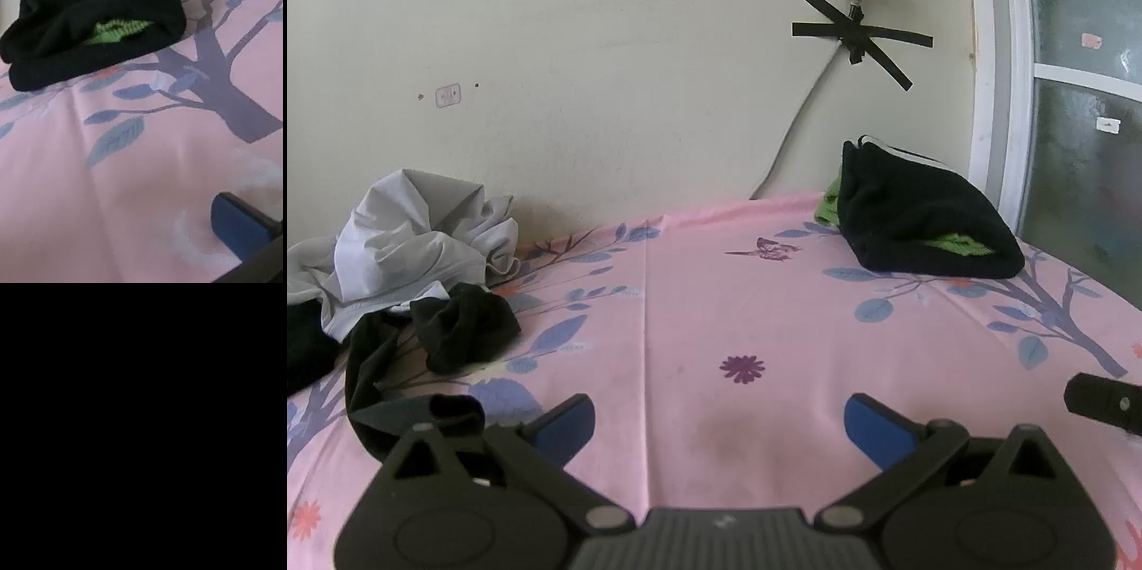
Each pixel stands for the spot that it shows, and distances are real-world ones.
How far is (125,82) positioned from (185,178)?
0.127 m

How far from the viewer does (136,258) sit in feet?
0.510

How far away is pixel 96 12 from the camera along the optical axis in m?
0.336

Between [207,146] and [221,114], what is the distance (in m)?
0.027

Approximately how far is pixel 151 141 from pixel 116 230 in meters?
0.063

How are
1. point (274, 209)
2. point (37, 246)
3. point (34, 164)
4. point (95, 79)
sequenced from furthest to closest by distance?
point (95, 79), point (34, 164), point (37, 246), point (274, 209)

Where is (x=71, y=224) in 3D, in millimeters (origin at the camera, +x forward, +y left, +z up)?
(184, 34, -42)

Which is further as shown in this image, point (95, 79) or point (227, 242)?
point (95, 79)

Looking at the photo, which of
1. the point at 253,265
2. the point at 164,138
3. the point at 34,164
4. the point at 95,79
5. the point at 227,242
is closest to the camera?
the point at 253,265

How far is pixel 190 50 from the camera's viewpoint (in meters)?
0.296

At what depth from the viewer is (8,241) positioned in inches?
7.40

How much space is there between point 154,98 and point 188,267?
0.136 m

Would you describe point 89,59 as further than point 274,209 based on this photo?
Yes

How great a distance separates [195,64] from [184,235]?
0.499 ft

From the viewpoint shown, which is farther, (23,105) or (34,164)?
(23,105)

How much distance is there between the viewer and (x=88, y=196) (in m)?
0.197

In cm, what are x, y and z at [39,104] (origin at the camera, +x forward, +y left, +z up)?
(31.9, 8.8, 3.2)

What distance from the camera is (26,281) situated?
0.163 metres

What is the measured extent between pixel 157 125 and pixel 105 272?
0.101m

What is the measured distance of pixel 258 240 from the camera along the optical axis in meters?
0.104

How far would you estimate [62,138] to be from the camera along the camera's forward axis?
10.01 inches

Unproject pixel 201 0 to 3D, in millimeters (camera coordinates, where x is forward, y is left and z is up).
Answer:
(395, -70, 154)

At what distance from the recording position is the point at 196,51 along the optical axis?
0.959ft
